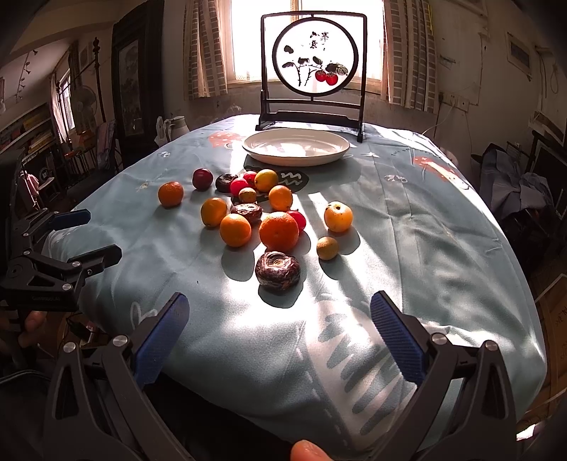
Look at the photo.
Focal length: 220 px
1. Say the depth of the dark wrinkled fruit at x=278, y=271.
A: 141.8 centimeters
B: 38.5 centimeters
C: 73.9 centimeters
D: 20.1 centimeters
D
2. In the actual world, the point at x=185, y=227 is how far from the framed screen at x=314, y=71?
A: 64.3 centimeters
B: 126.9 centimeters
A
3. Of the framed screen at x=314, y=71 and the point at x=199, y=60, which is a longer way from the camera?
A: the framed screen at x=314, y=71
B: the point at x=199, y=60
B
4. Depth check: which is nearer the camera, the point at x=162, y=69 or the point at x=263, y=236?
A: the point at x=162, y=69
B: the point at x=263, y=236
B
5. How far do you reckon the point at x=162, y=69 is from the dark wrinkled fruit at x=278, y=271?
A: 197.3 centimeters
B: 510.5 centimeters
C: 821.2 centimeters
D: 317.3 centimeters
A
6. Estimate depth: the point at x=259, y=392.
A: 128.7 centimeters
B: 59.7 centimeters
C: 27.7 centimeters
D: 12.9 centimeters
D
